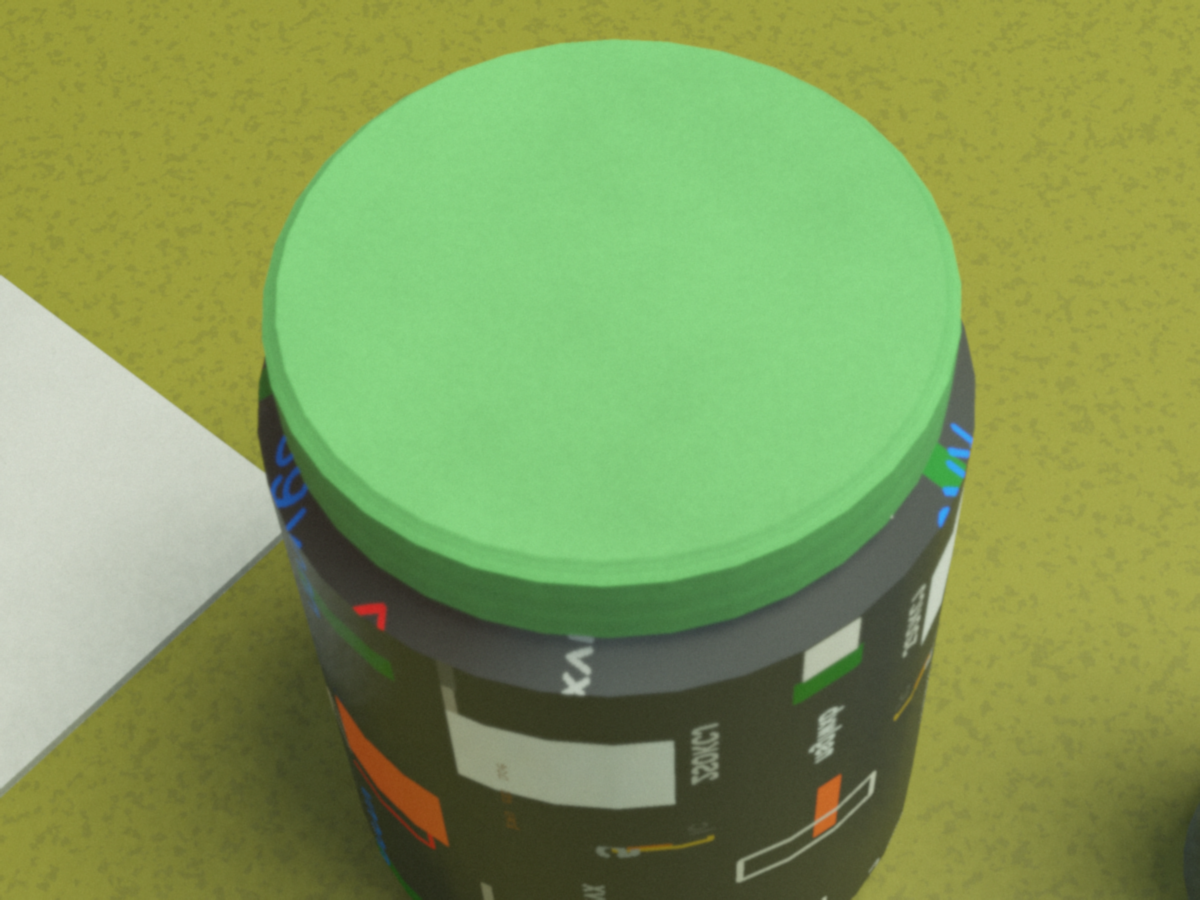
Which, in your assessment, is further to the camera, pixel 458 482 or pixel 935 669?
pixel 935 669

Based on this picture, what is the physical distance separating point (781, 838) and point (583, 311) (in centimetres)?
8.1

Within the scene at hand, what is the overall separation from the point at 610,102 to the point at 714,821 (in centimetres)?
9.2

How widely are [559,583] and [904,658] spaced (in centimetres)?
6.1

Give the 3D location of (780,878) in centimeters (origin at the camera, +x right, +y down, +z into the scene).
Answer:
(2.5, 5.9, 29.5)

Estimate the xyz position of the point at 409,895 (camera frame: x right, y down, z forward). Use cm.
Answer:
(-2.9, 6.8, 32.7)

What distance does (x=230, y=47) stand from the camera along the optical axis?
0.443 m

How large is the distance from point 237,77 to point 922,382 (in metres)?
0.237

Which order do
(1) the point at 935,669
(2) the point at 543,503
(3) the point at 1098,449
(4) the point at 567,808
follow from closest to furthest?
(2) the point at 543,503 < (4) the point at 567,808 < (1) the point at 935,669 < (3) the point at 1098,449

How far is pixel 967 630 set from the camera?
1.171ft

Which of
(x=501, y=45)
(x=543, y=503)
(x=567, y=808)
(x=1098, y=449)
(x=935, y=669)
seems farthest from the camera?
(x=501, y=45)

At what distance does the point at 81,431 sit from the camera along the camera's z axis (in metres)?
0.385

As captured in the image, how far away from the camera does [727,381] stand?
241 millimetres

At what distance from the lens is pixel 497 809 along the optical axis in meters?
0.272

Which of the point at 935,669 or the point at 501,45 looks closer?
the point at 935,669

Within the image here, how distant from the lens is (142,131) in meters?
0.430

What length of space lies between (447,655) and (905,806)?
4.73 inches

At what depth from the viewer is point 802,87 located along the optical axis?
26.7cm

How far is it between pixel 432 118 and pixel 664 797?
8.9cm

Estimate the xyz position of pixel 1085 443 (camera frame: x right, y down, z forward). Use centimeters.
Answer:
(8.6, -0.1, 37.8)

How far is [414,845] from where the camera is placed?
30.2cm

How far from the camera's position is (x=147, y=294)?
0.405m

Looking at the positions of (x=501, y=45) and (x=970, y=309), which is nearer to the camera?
(x=970, y=309)
